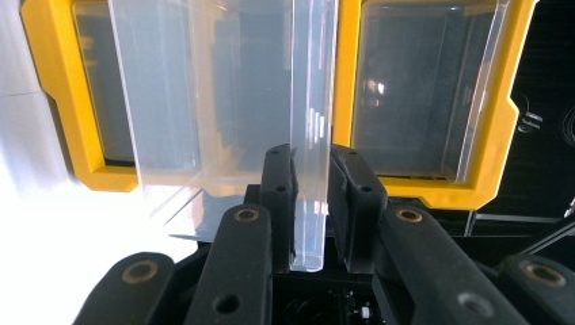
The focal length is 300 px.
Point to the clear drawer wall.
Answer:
[308,136]

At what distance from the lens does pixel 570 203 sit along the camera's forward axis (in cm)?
110.5

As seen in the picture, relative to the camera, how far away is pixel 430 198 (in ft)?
0.671

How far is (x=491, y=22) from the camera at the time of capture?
0.556 ft

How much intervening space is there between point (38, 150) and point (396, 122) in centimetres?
24.8

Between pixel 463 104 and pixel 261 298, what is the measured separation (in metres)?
0.194

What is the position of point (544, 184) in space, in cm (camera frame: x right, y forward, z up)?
(94.7, 107.5, -8.3)

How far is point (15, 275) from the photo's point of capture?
0.625 ft

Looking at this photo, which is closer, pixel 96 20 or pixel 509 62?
pixel 509 62

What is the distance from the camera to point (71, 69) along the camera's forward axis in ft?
0.647

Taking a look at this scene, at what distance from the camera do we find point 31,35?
0.189m

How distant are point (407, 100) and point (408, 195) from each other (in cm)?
6.6

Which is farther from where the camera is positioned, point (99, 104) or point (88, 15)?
point (99, 104)

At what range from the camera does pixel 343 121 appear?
19.8 cm

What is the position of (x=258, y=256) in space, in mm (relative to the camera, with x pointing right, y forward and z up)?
(-6, 59, -19)

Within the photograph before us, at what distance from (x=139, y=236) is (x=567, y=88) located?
123.6 cm

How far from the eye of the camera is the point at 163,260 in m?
0.062

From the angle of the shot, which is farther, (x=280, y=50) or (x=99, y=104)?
(x=99, y=104)
